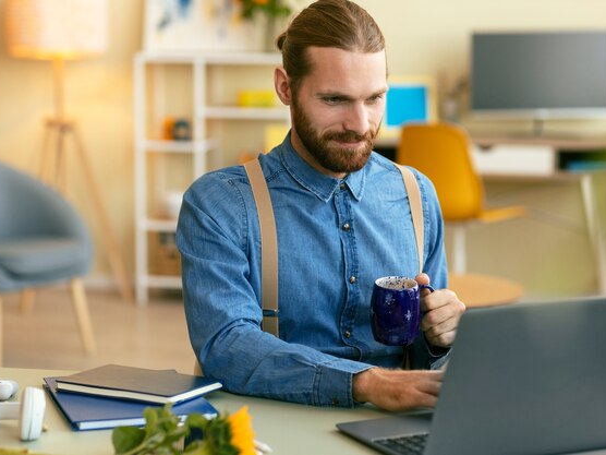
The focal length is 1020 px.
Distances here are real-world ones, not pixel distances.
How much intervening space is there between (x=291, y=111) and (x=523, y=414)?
2.54ft

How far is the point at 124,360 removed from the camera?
4.03 metres

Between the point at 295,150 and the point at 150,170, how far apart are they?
383 centimetres

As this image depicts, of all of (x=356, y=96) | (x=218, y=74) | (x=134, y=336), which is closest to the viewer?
(x=356, y=96)

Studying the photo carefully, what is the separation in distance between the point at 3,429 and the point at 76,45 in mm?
3890

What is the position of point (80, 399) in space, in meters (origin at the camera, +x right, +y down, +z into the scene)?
(-0.28, 0.22, 1.29)

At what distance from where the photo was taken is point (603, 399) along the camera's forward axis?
1.10 m

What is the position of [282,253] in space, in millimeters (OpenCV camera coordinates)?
(-33, 42, 1643)

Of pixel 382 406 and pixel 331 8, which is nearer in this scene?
pixel 382 406

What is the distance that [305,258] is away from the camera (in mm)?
1645

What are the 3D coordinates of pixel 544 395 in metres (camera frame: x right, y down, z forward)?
(0.25, 0.17, 1.05)

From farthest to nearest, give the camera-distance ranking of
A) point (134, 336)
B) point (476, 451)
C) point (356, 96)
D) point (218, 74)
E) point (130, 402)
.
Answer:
point (218, 74), point (134, 336), point (356, 96), point (130, 402), point (476, 451)

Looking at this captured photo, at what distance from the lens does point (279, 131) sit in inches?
204

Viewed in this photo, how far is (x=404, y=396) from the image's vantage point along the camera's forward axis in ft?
4.08

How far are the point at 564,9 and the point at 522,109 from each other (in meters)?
0.58

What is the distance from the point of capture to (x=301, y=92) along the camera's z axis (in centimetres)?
160

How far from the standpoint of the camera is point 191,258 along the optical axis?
5.07 feet

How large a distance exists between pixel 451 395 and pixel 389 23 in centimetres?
435

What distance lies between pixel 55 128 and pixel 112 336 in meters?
1.41

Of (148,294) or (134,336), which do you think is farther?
(148,294)

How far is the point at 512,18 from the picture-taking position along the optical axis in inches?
201

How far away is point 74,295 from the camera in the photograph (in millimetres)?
4152

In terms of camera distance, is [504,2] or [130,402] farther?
[504,2]
